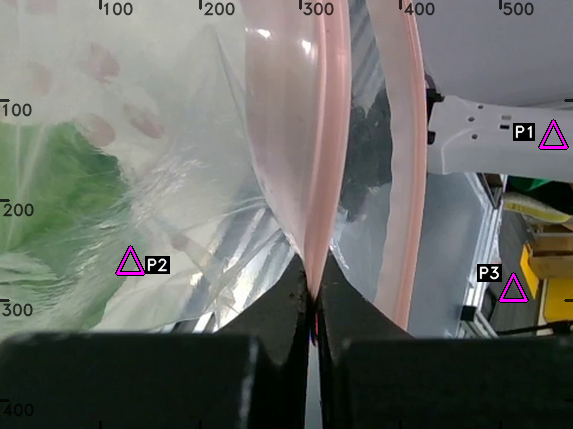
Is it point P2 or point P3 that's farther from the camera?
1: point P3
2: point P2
1
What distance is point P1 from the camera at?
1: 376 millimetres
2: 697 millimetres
1
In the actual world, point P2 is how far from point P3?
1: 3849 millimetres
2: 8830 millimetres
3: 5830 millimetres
1
